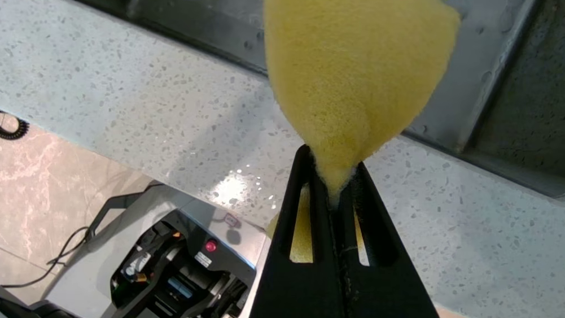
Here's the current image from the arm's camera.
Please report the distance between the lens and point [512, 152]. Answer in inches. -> 13.7
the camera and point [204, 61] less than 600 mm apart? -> yes
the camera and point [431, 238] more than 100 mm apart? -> yes
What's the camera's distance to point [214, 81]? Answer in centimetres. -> 27.1
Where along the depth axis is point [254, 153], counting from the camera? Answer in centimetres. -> 27.1
